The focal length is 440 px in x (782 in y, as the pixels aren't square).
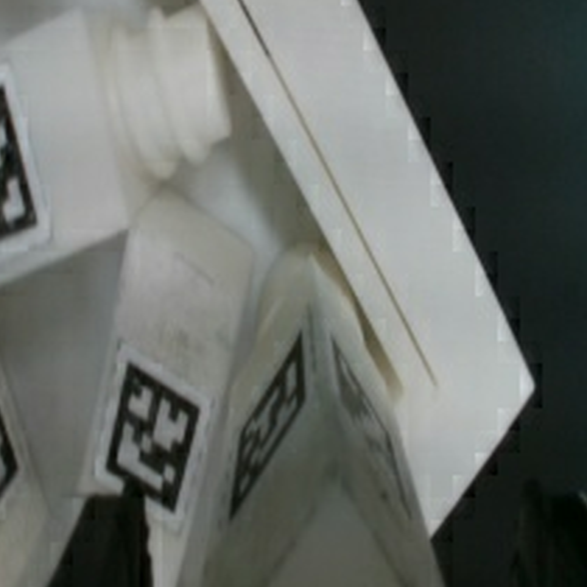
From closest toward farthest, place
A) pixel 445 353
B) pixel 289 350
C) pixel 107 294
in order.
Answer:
pixel 289 350, pixel 445 353, pixel 107 294

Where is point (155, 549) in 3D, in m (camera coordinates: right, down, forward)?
(-0.039, 0.041, 0.127)

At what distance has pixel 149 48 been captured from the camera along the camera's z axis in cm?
10.8

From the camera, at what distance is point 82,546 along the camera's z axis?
0.071 m

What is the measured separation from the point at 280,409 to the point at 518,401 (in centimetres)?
7.8

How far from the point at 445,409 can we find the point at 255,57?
75 millimetres

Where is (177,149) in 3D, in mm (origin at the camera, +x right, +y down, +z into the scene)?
(-29, -21, 113)

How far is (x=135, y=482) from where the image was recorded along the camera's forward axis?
0.123m

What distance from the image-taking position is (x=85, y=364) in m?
0.150

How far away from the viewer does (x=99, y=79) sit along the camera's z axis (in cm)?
10.4

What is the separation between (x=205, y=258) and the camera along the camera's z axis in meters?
0.117

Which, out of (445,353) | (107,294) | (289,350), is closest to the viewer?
(289,350)

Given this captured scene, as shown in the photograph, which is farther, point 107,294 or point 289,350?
point 107,294

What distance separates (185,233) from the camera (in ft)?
0.393

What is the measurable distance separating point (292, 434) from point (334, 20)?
0.059 metres

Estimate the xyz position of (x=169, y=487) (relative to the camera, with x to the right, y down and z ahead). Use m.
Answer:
(-0.035, 0.030, 0.124)

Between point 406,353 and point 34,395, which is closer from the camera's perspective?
point 406,353

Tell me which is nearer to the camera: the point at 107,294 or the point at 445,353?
the point at 445,353

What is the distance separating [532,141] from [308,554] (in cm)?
12.0

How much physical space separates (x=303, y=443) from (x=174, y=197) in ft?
0.258

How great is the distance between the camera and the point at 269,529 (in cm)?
6.8

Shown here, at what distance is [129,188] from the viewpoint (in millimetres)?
111

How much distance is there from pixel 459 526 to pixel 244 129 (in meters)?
0.112
